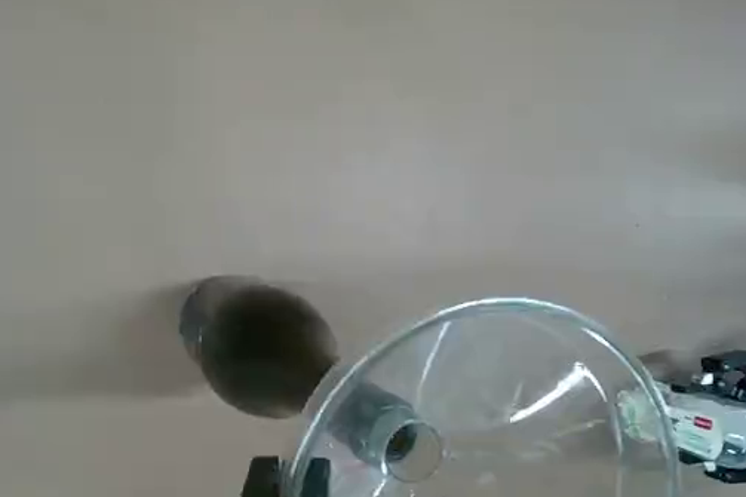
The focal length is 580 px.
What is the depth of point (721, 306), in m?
0.71
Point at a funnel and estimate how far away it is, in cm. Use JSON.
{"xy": [512, 441], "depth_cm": 18.3}
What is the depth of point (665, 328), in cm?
68.1
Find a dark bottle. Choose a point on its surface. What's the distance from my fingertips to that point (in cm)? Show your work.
Where the fingertips would meet: at (292, 488), depth: about 15.6 cm
Dark bottle: at (260, 346), depth: about 33.3 cm
Ahead = object depth - fingertip depth = 33.3 - 15.6 = 17.7 cm
Right of the fingertips: about -2.8 cm
Down from the fingertips: about -2.5 cm
Distance = sqrt(ahead^2 + right^2 + down^2) = sqrt(17.7^2 + (-2.8)^2 + (-2.5)^2) = 18.1 cm
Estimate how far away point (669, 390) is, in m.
0.64
